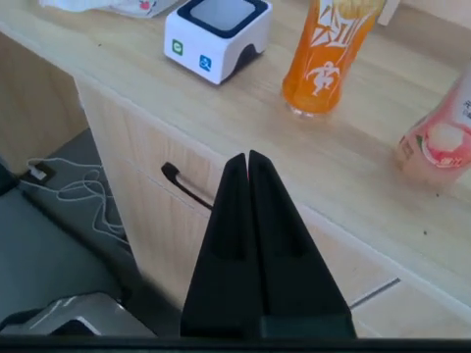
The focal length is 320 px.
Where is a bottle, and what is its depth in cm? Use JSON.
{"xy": [341, 19], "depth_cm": 28.9}
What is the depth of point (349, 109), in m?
0.42
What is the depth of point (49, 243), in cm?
131.3
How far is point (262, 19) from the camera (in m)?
0.41
